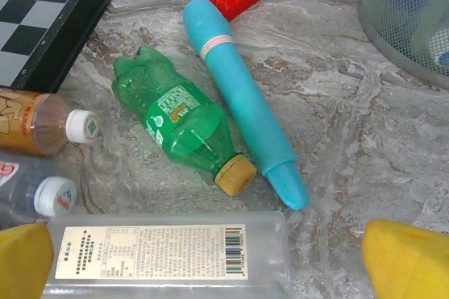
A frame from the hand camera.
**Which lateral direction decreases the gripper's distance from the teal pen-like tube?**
Right.

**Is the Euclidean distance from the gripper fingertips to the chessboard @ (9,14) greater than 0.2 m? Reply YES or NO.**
YES.

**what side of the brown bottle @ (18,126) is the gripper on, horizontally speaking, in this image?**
Right.

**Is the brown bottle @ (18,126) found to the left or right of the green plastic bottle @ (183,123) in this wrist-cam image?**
Left.

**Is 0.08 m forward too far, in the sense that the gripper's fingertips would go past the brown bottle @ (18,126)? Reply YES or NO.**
NO.

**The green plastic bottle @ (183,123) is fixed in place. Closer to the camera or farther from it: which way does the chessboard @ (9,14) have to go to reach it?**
Closer.

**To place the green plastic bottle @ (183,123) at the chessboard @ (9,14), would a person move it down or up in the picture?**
Up.

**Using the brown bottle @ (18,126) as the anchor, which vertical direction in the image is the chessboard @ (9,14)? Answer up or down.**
Up.

